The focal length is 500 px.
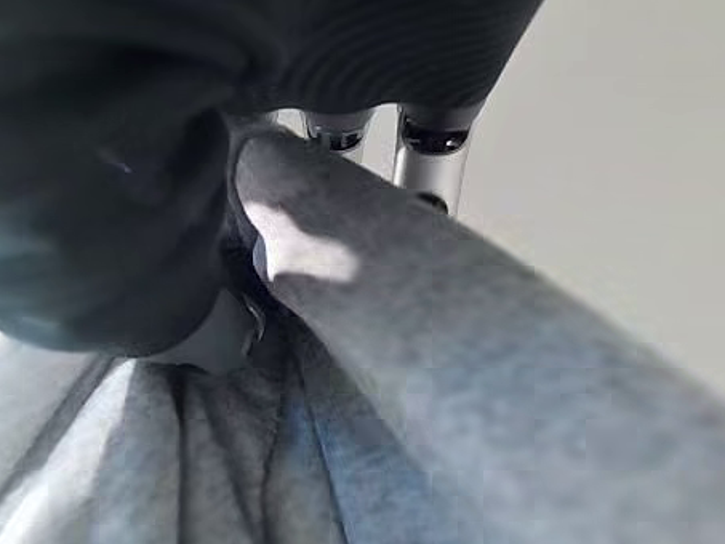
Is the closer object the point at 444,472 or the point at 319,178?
the point at 444,472

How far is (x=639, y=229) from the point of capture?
47.8 cm

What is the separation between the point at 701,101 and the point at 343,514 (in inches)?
19.44

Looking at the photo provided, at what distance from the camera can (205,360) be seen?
8.8 cm

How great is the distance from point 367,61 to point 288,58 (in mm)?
13

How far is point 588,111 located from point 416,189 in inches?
15.58

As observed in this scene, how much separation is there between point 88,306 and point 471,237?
5.8cm

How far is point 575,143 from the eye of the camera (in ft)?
1.553

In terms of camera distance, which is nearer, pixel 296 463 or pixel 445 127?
pixel 296 463

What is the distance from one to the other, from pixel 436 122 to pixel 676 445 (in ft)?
0.236

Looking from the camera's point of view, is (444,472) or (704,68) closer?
(444,472)

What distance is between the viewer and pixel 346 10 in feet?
0.222

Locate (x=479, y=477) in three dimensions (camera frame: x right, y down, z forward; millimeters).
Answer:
(14, 25, 64)

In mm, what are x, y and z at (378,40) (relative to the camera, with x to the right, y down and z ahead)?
(2, -34, 75)

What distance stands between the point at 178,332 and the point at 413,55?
57 mm

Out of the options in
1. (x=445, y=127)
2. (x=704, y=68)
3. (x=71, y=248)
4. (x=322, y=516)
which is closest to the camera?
(x=71, y=248)

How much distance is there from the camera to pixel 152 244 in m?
0.064

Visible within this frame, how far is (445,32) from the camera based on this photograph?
0.076 m

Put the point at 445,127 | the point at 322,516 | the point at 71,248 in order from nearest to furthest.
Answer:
the point at 71,248, the point at 322,516, the point at 445,127

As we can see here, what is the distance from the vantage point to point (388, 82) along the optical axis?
0.283 ft

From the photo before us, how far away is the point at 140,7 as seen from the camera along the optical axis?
0.048 meters

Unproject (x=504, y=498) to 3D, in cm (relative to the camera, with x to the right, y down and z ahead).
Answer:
(1.6, 2.7, 6.2)

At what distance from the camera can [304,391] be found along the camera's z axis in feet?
0.293
